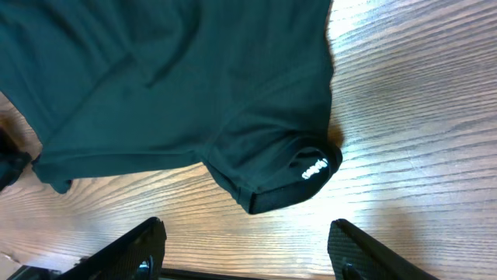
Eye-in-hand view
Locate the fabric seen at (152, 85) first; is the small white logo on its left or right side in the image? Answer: right
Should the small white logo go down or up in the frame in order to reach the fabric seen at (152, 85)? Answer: up
